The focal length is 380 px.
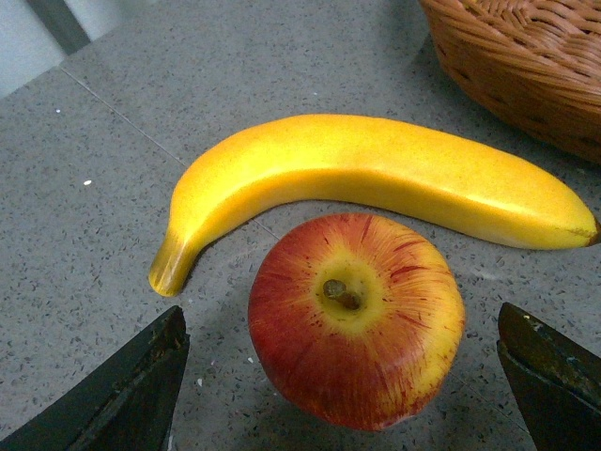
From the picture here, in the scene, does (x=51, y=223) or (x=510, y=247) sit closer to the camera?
(x=510, y=247)

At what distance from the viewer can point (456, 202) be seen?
0.516 ft

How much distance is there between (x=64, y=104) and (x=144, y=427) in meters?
0.273

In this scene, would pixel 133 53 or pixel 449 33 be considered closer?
pixel 449 33

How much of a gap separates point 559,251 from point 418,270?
106mm

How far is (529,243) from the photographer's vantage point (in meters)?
0.160

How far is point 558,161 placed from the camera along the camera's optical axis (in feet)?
0.637

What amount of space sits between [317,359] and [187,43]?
0.916ft

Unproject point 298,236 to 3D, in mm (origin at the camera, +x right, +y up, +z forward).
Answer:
(-1, -2, 121)

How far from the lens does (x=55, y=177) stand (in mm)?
231

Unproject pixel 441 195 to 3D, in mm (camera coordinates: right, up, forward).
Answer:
(60, 15, 159)

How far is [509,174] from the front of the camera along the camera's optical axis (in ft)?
0.504

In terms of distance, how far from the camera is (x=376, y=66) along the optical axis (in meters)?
0.250

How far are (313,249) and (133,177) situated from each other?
154 mm

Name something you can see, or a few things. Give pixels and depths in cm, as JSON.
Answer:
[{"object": "banana", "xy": [375, 174], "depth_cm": 16.5}, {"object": "red apple", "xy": [358, 316], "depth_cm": 10.5}, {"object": "grey table", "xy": [85, 236], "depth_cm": 20.5}]

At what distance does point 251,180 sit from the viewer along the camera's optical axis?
0.175 m

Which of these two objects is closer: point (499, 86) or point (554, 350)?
point (554, 350)

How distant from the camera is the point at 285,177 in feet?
0.572
